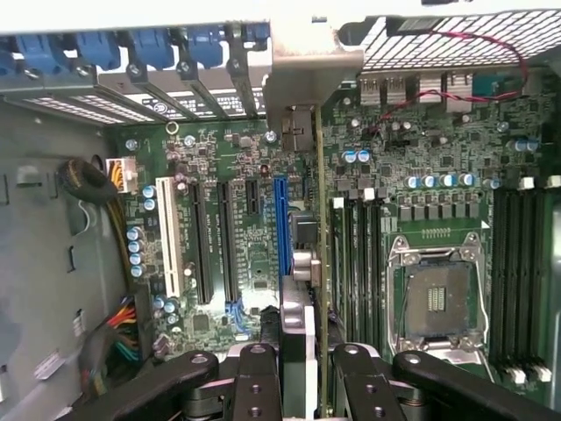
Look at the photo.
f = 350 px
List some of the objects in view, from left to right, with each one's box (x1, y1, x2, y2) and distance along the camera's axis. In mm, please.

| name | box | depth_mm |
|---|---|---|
| blue plastic clip | [15, 35, 70, 75] | 124 |
| blue plastic clip | [75, 32, 121, 70] | 125 |
| green motherboard | [110, 79, 557, 400] | 258 |
| blue plastic clip | [131, 29, 174, 70] | 124 |
| white expansion slot | [156, 177, 184, 297] | 241 |
| black memory slot | [188, 183, 214, 304] | 258 |
| blue plastic clip | [188, 25, 224, 68] | 126 |
| black memory slot | [217, 182, 239, 303] | 248 |
| black expansion slot | [245, 180, 260, 216] | 245 |
| blue expansion slot | [273, 176, 291, 282] | 249 |
| black memory slot | [343, 201, 358, 341] | 264 |
| black memory slot | [356, 200, 371, 343] | 260 |
| black memory slot | [369, 203, 383, 350] | 256 |
| black memory slot | [489, 189, 508, 367] | 264 |
| black memory slot | [503, 192, 522, 360] | 270 |
| black memory slot | [512, 192, 535, 361] | 257 |
| black memory slot | [529, 190, 545, 359] | 262 |

